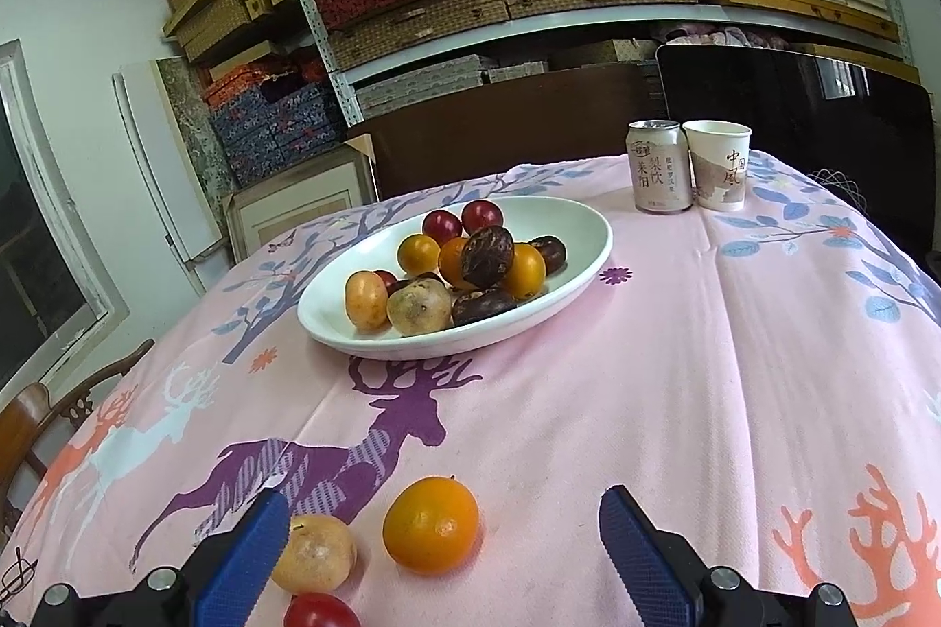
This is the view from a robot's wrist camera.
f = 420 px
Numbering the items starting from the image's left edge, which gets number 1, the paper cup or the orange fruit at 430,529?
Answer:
the orange fruit
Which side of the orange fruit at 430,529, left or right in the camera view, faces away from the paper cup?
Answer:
left
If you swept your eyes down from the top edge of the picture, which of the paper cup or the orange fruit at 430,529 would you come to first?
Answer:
the paper cup
